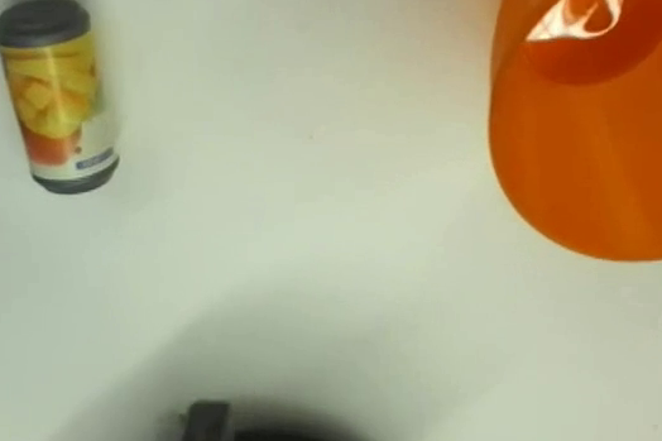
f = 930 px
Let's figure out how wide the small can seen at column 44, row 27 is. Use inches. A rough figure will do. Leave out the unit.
1
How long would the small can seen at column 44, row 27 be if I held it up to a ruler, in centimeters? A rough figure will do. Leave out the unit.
6
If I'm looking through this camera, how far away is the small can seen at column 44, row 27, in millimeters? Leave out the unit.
258
